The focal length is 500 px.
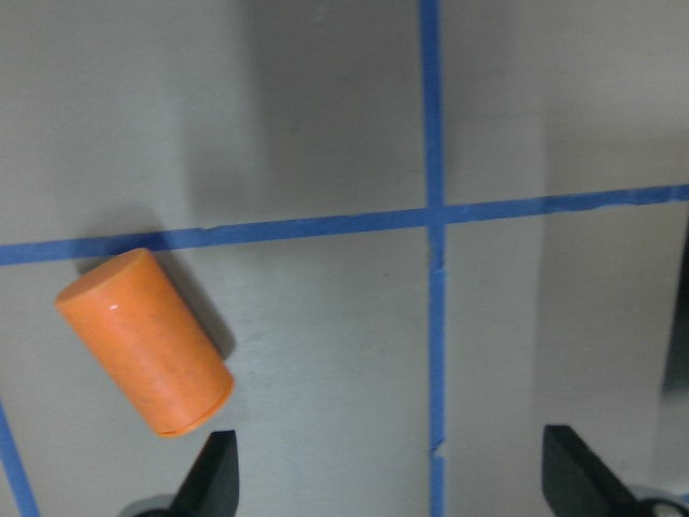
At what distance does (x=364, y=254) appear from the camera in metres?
0.268

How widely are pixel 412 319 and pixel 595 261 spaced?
4.47 inches

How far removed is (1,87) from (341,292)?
18.2 cm

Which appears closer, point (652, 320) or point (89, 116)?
point (89, 116)

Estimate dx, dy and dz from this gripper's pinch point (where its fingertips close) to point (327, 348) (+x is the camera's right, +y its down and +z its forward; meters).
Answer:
(-0.023, -0.008, 0.121)

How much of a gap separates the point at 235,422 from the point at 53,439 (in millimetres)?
97

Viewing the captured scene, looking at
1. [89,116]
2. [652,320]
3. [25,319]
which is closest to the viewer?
[89,116]

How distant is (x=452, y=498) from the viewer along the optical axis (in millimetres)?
333

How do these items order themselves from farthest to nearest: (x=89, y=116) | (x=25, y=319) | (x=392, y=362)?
(x=392, y=362), (x=25, y=319), (x=89, y=116)

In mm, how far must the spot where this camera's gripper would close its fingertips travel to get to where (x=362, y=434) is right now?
152

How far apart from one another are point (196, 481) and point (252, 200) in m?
0.155

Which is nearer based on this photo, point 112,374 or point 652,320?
point 112,374

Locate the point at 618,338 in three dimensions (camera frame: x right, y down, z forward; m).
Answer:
(0.170, 0.049, 0.313)

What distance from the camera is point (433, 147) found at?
0.838 ft

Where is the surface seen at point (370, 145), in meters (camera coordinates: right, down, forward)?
(0.012, -0.057, 0.250)

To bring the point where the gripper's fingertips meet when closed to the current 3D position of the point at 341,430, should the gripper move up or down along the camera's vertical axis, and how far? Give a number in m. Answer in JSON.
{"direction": "down", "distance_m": 0.045}

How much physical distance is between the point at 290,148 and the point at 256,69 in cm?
3.8

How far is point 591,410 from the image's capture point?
32.8 centimetres

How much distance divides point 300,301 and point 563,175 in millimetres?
159

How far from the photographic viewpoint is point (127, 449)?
0.280m

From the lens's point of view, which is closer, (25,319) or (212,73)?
(212,73)

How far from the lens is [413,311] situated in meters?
0.283

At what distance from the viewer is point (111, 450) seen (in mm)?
278

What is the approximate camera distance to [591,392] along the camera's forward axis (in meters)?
0.323

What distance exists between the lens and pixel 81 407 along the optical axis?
26.8cm

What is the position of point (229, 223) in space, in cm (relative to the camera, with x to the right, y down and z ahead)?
(-5.9, -1.9, 25.1)

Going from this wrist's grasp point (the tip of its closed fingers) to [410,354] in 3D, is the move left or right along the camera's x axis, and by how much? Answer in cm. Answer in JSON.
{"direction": "right", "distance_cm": 2.5}
